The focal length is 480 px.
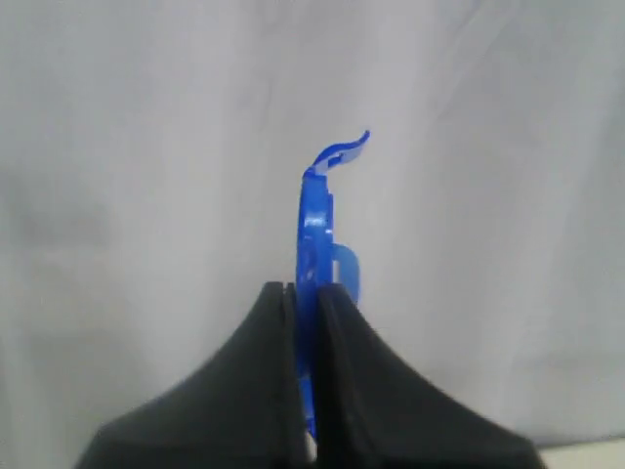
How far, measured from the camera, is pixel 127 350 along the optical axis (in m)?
0.42

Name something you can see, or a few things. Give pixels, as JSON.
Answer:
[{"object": "blue lid", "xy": [321, 220]}]

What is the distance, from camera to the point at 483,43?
385 millimetres

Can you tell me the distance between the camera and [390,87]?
15.11 inches

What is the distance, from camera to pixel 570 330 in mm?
532

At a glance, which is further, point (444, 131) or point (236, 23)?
point (444, 131)

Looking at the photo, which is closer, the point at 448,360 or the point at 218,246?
the point at 218,246

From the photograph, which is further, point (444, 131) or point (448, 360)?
point (448, 360)

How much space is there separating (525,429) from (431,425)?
61.7 cm

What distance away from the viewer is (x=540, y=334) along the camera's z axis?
525 mm

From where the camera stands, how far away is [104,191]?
36.7 centimetres

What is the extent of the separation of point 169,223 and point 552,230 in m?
0.36

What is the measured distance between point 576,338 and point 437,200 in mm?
255

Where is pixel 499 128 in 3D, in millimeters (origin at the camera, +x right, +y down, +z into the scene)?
(164, -73, 421)

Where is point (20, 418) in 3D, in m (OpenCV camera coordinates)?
(-0.256, 0.181, 0.428)

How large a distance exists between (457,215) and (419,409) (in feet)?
1.32

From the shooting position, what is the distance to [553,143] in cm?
43.8

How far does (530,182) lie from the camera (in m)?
0.45
